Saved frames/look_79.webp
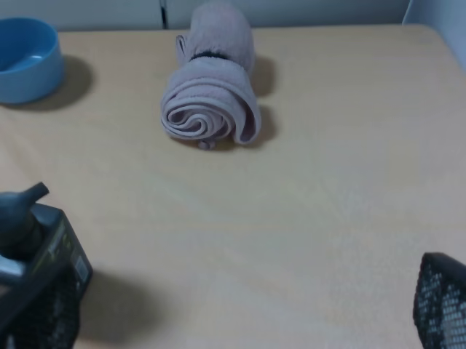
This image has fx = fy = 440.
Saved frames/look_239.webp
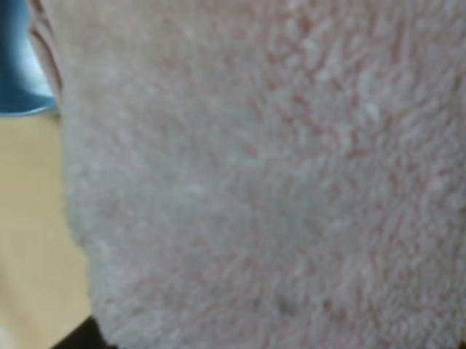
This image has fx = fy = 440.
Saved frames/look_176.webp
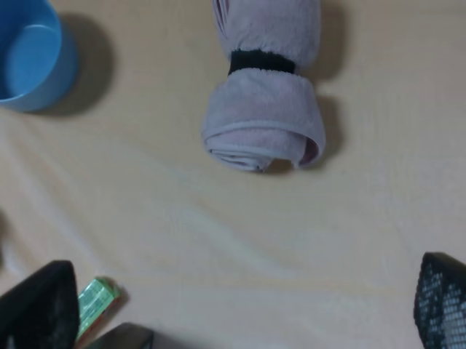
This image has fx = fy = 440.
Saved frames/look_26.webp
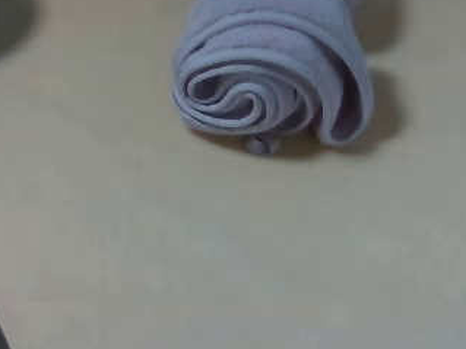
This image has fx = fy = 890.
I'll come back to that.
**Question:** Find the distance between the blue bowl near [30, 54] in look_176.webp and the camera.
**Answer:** 18.3 inches.

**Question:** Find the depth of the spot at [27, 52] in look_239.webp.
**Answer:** 11.2 inches.

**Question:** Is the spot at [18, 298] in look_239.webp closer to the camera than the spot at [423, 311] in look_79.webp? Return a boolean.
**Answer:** False

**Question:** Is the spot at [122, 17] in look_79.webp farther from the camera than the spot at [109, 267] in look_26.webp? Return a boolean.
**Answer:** True

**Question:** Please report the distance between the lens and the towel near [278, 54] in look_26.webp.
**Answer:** 18.3 inches.

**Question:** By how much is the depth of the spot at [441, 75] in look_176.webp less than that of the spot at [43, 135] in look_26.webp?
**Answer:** 3.5 inches.

